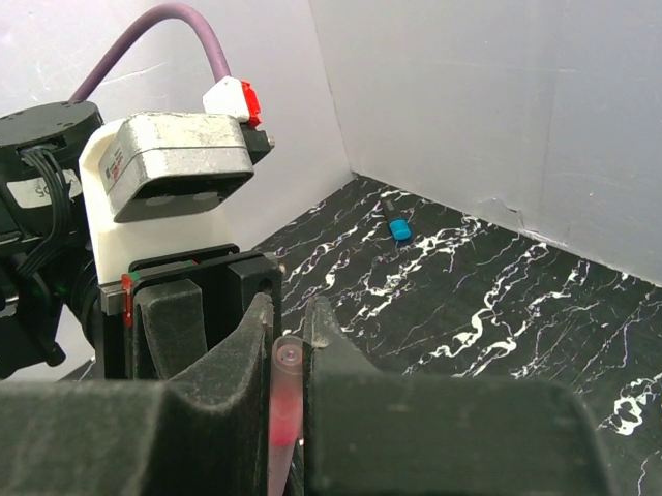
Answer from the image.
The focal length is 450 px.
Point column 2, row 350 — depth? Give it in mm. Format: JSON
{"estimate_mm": 212}

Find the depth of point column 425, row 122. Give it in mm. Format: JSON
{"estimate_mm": 691}

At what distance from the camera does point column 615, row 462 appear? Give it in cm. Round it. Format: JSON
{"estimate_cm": 38}

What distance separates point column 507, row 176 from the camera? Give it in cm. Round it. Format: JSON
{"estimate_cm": 63}

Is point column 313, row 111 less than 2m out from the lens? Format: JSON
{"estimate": true}

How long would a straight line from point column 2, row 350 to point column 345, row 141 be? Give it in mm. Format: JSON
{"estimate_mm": 735}

